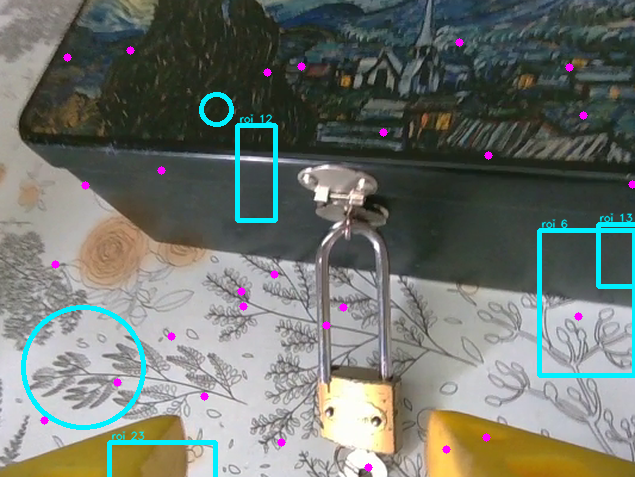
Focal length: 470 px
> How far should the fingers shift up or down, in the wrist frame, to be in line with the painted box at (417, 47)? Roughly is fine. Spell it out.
Seven centimetres up.
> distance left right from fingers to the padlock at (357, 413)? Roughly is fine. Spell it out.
Two centimetres to the right.
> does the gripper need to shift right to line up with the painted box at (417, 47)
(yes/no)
Yes.
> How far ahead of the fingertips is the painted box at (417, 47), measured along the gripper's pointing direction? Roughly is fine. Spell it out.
Eight centimetres.
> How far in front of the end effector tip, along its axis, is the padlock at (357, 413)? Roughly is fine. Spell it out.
Five centimetres.
